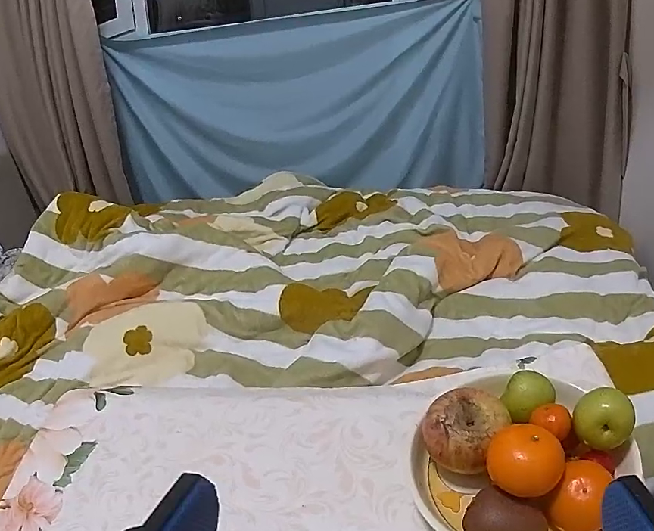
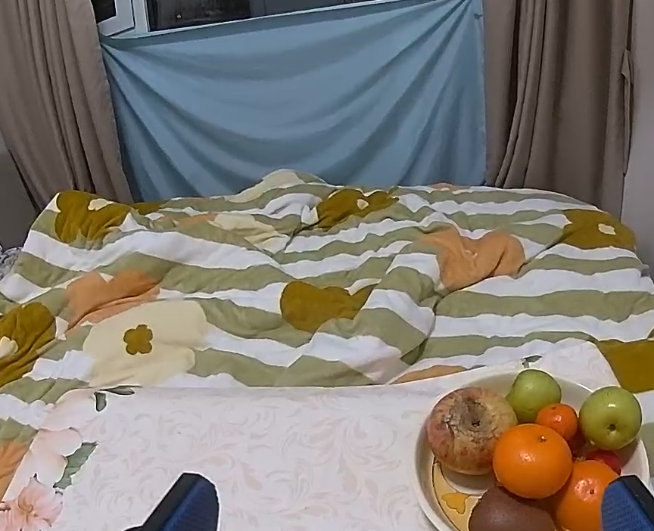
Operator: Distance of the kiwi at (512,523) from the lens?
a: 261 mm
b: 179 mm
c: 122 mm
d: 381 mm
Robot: a
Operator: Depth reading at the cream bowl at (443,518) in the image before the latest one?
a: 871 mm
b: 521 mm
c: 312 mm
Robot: c
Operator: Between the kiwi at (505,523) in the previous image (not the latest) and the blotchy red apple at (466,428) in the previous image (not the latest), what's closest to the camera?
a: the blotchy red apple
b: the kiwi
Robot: b
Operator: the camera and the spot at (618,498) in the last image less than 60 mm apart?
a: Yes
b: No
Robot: b
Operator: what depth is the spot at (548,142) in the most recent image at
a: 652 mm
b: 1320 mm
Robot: b
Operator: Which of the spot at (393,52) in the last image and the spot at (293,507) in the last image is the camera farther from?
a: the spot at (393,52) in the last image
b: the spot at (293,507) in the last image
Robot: a
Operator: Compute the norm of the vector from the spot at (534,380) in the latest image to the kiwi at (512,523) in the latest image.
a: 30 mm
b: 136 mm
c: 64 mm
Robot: b
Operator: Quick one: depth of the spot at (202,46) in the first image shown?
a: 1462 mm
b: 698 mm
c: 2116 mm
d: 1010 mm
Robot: a
